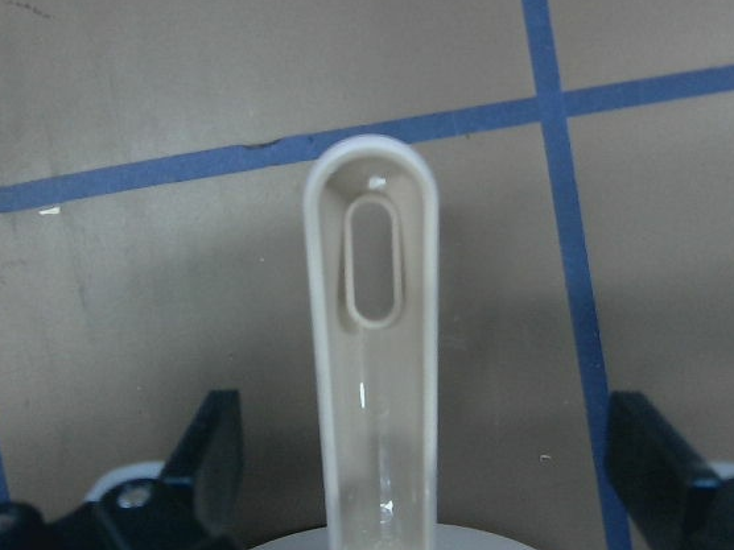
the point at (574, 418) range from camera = 235mm
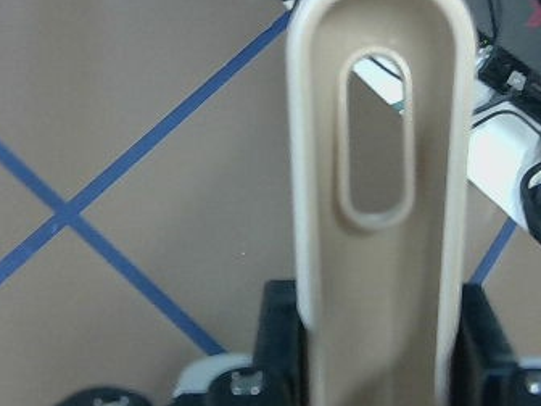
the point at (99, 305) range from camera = 471mm
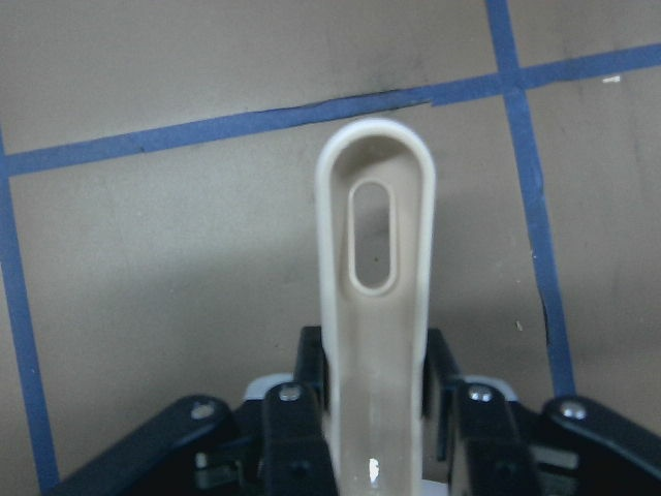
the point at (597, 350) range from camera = 218mm
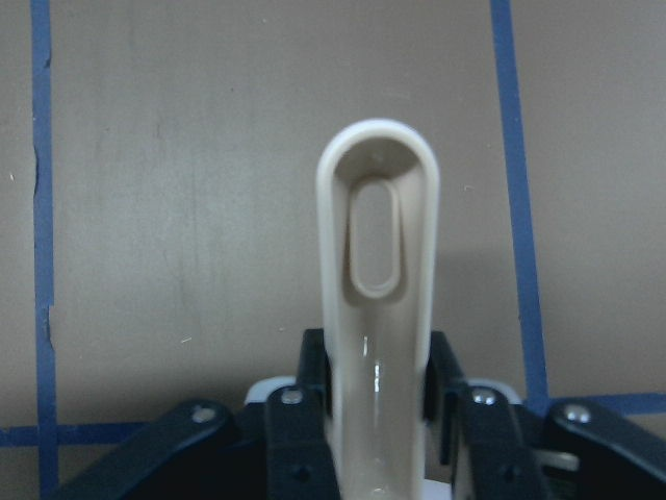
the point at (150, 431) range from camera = 99mm
